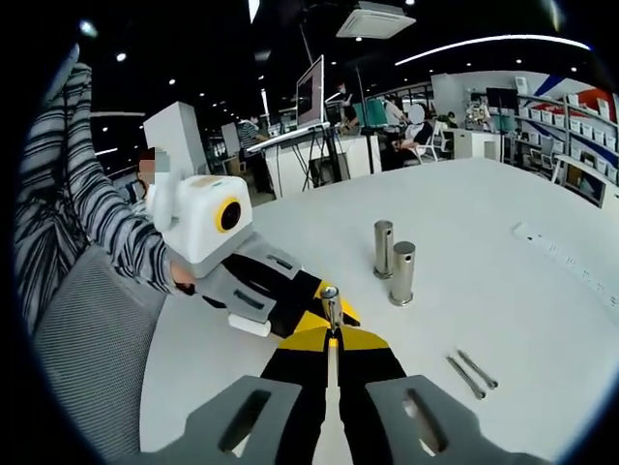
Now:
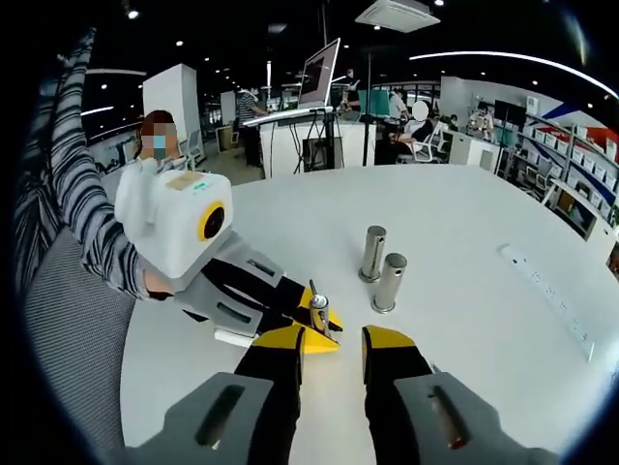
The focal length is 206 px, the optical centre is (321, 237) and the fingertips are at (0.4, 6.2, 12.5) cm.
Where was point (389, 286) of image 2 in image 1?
[402, 277]
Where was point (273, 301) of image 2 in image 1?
[289, 292]
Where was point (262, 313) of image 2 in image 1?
[276, 301]
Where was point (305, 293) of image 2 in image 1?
[321, 285]
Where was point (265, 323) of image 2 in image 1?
[278, 311]
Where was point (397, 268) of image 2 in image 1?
[406, 254]
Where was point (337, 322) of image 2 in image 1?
[353, 315]
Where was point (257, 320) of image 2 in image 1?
[270, 307]
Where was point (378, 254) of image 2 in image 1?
[388, 248]
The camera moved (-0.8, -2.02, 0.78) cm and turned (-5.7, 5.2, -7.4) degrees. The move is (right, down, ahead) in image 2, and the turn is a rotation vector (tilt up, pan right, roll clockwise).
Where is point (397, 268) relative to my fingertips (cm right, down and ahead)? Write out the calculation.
Same point in image 1: (406, 254)
Lens distortion: small
Corrected for the turn = (406, 254) rotated by (5.7, -5.2, 7.4) degrees = (383, 243)
Disparity in y = 243 - 268 = -25 px
Pixels from centre = 243 - 237 = 6 px
Depth = (focal length * move down - pixels from centre * move ahead) / disparity = (206 * (-2.02) - 6 * 0.78) / (-25) = (-416.12 - 4.68) / (-25) = -420.8 / (-25) = 16.8 cm
Right of the camera: about 6.6 cm
Down from the camera: about 2.7 cm
Offset = (right, down, depth) - fingertips = (6.6, 2.7, 16.8) - (0.4, 6.2, 12.5) = (6.2, -3.5, 4.3) cm
Would closing now pinch that exact spot? no
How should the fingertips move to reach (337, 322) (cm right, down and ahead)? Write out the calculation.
Same point in image 1: (353, 315)
Lens distortion: small
Corrected for the turn = (353, 315) rotated by (5.7, -5.2, 7.4) degrees = (325, 294)
Disparity in y = 294 - 322 = -28 px
Pixels from centre = 294 - 237 = 57 px
Depth = (focal length * move down - pixels from centre * move ahead) / disparity = (206 * (-2.02) - 57 * 0.78) / (-28) = (-416.12 - 44.46) / (-28) = -460.58 / (-28) = 16.4 cm
Right of the camera: about 1.3 cm
Down from the camera: about 7.2 cm
Offset = (right, down, depth) - fingertips = (1.3, 7.2, 16.4) - (0.4, 6.2, 12.5) = (0.9, 1.0, 3.9) cm
Would closing now pinch that exact spot? no
